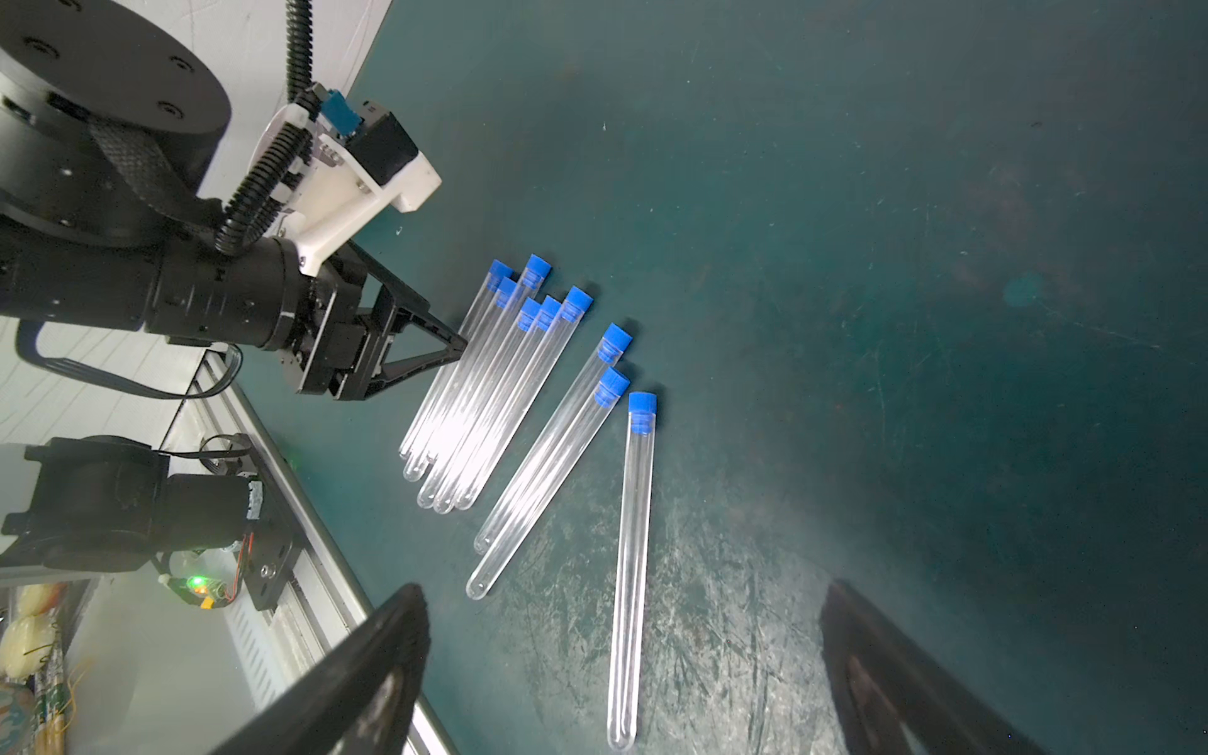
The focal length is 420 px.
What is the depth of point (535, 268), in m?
0.303
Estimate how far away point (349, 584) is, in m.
0.326
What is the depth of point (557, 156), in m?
0.336
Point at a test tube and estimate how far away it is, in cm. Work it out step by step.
Position in the image: (593, 413)
Endpoints: (469, 596), (620, 373)
Size in pixels = √((620 − 469)² + (596 − 373)²) = 269 px
Real size ≈ 16.6 cm
Depth = focal length × real size ÷ size in pixels = 420 × 16.6 ÷ 269 = 25.9 cm
